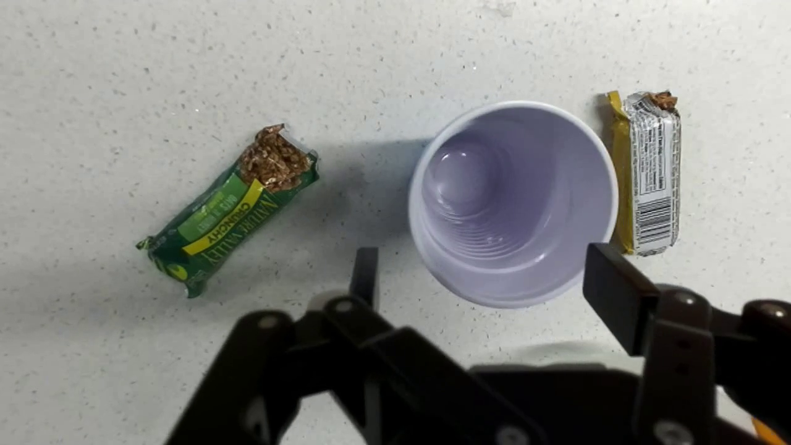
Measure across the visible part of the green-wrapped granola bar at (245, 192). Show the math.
Real size ≈ 12.0 cm
Opposite edges: (164, 273), (296, 143)
Apparent size = √((296 − 164)² + (273 − 143)²) = 185 px
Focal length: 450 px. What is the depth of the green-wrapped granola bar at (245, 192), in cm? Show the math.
Depth = focal length × real size ÷ apparent size = 450 × 12.0 ÷ 185 = 29.2 cm
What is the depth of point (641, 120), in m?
0.302
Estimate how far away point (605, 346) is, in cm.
38.2
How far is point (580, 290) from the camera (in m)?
0.362
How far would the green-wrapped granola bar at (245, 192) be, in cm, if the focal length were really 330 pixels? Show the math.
Depth = focal length × real size ÷ apparent size = 330 × 12.0 ÷ 185 = 21.4 cm
